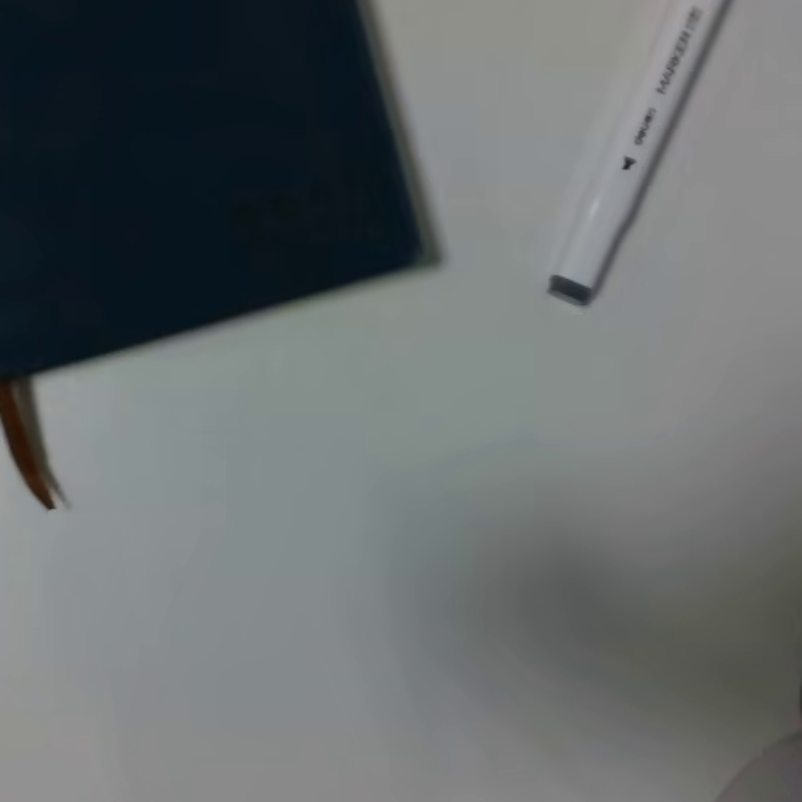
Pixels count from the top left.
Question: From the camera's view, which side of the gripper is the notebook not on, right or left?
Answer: right

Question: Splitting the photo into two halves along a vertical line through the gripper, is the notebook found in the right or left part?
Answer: left

